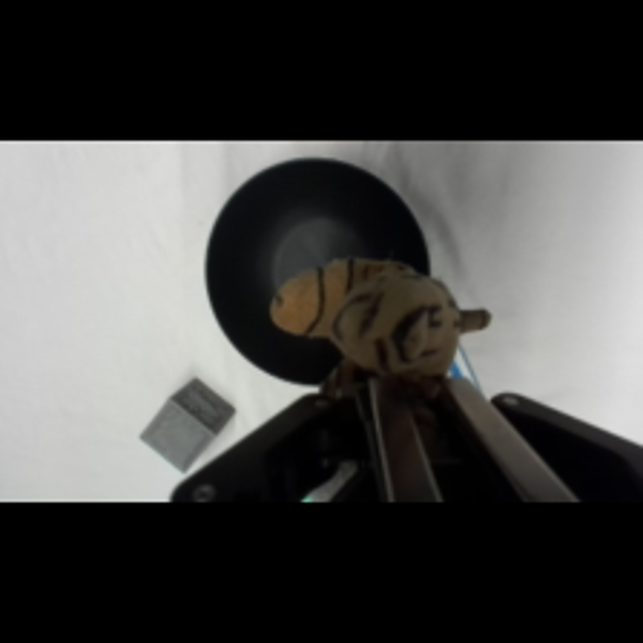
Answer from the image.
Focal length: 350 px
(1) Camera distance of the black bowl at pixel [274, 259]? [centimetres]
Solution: 32 cm
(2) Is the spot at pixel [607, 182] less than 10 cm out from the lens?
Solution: no
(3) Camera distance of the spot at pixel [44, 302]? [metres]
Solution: 0.37 m
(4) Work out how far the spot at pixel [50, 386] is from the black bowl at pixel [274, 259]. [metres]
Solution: 0.30 m
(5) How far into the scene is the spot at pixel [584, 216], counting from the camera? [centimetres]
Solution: 29 cm
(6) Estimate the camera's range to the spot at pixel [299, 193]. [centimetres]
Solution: 29 cm
